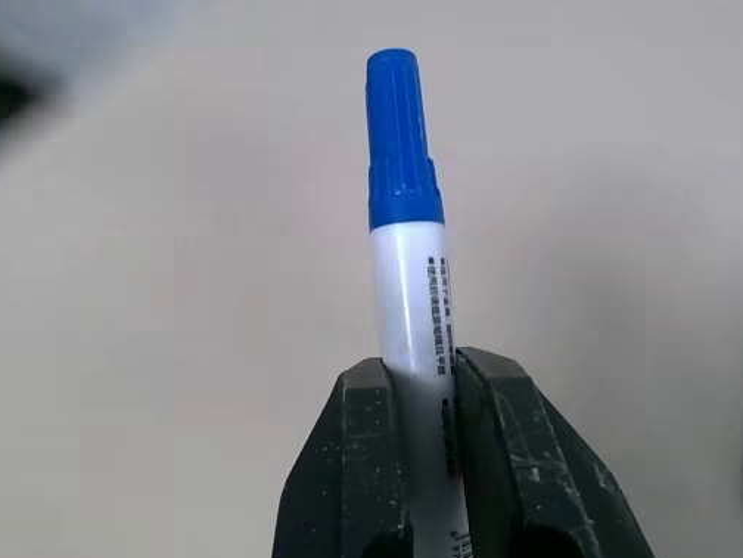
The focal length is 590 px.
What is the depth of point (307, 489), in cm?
6.6
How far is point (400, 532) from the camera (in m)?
0.060
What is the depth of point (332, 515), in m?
0.063
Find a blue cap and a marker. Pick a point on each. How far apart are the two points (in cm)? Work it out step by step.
Blue cap: pixel (403, 185), depth ≈ 9.8 cm
Marker: pixel (407, 214), depth ≈ 9.7 cm
Difference across the image ≈ 0.5 cm
Depth difference = 9.8 - 9.7 = 0.1 cm
Straight-line distance = √(difference across the image² + depth difference²) = √(0.5² + 0.1²) = 0.5 cm
